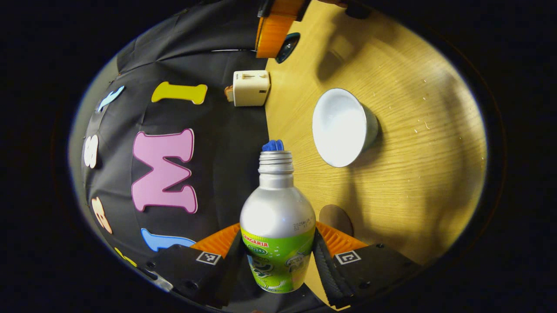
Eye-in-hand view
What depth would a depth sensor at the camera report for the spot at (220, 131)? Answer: That's 23.2 in.
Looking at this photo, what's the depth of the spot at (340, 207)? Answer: Somewhere near 8.2 in.
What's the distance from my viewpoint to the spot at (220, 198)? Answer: 19.8 in or so.
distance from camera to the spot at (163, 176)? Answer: Estimated at 16.3 in.
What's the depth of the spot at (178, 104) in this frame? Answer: Maybe 20.4 in.
